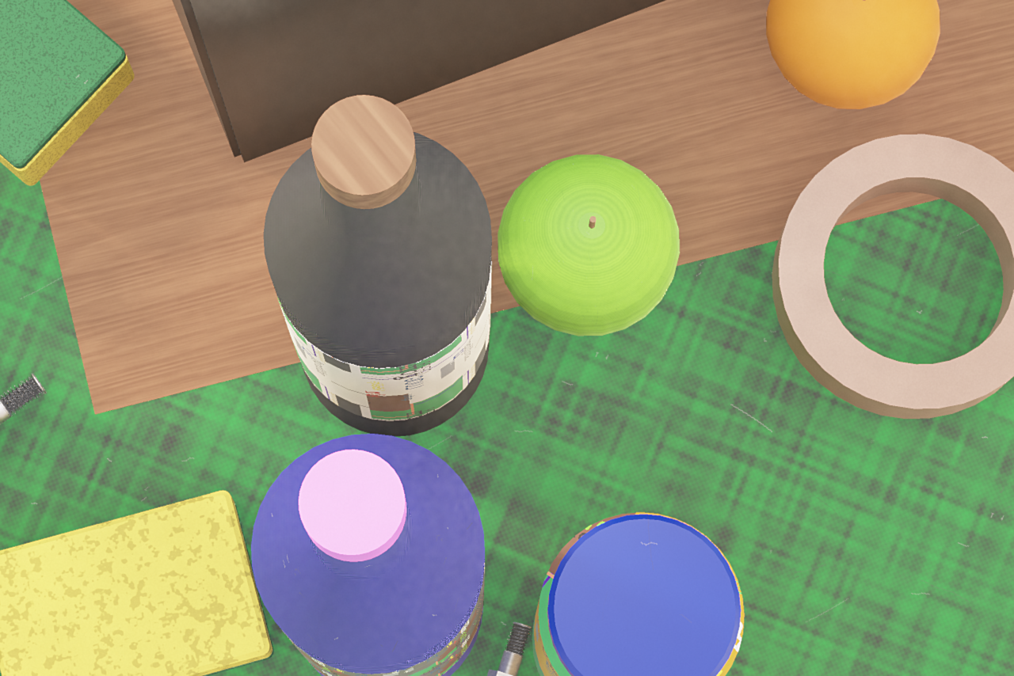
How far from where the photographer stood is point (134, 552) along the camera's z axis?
3.356 feet

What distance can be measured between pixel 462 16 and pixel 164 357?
0.186m

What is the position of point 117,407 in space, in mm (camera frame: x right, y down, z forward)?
(-155, 28, 1059)

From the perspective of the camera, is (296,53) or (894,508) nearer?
(296,53)

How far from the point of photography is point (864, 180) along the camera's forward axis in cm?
105.5

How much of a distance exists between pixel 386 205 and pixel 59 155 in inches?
12.70

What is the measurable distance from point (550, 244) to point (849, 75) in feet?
0.450

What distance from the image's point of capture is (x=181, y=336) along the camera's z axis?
106.4 centimetres

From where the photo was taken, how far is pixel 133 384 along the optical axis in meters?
1.060

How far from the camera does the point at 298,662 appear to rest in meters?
1.040

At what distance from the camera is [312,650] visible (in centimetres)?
85.4

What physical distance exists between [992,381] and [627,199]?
0.163m

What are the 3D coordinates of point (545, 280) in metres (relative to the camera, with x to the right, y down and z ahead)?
(0.015, -0.022, 1.013)

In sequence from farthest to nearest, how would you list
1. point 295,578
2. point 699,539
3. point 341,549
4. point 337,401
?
point 337,401, point 699,539, point 295,578, point 341,549

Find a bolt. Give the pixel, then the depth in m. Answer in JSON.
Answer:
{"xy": [512, 651], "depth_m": 1.033}

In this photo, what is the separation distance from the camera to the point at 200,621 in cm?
101.8

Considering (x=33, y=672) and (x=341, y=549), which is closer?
(x=341, y=549)

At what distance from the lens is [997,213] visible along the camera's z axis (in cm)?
105.3
